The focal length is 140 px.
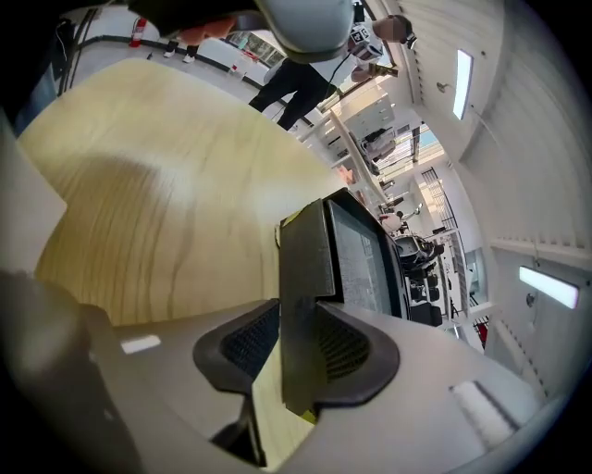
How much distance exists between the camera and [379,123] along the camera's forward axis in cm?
629.5

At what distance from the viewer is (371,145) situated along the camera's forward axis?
8.465m

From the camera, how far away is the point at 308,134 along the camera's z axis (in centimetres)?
360.3

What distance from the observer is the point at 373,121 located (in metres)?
6.175
